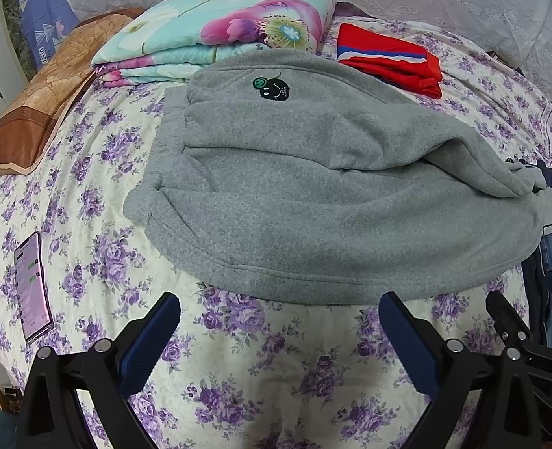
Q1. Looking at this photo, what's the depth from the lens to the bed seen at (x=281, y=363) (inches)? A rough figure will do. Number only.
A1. 7

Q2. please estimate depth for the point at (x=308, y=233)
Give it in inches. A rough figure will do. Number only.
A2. 8

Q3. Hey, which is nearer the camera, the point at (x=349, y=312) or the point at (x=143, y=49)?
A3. point at (x=349, y=312)

